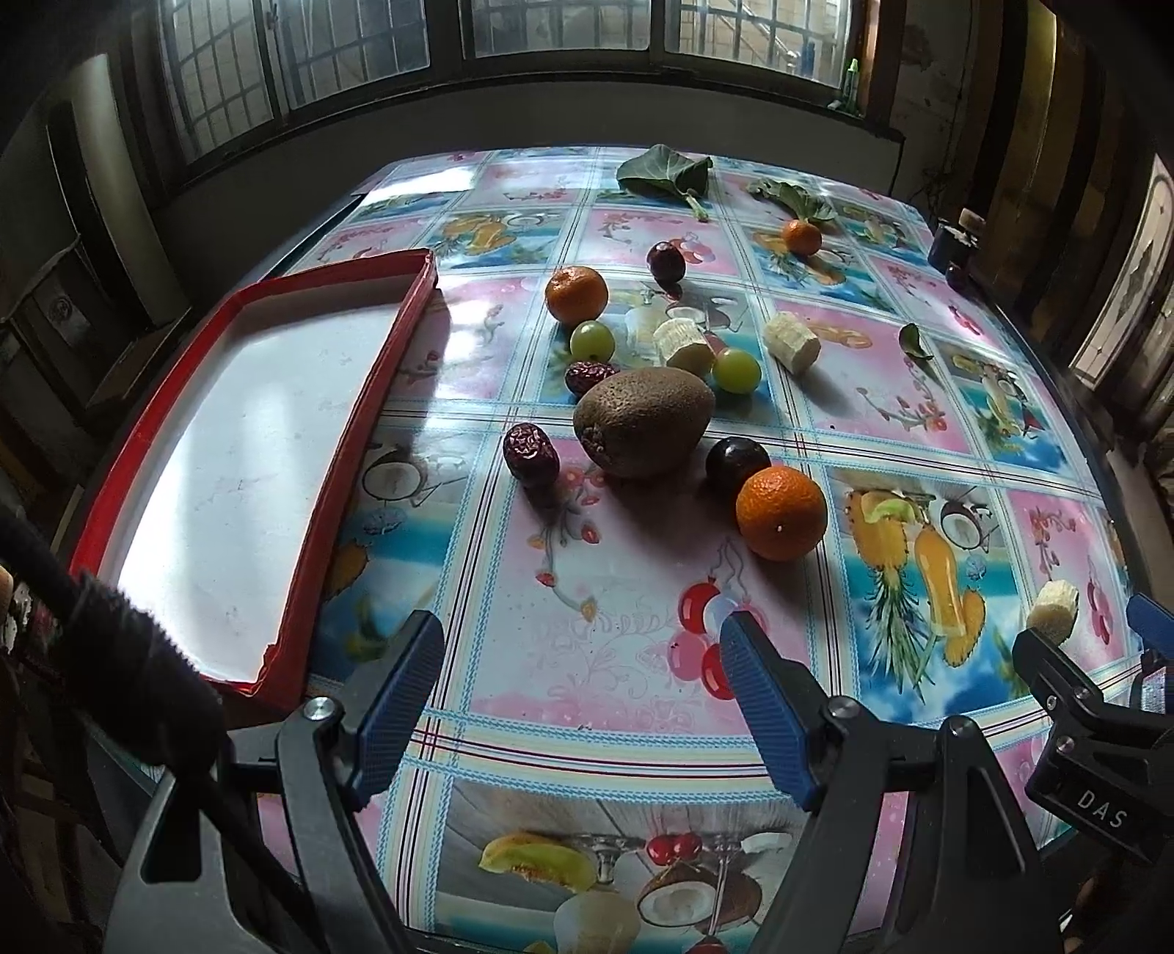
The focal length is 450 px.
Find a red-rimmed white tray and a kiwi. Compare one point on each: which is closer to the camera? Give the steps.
Red-rimmed white tray: pixel (218, 508), depth ~ 18.5 cm
Kiwi: pixel (642, 422), depth ~ 16.4 cm
Comparison: 16.4 < 18.5
Answer: kiwi
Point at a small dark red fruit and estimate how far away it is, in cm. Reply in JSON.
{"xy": [666, 263], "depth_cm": 27.1}
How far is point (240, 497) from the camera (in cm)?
18.9
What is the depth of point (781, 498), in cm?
15.1
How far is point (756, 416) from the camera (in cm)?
21.7
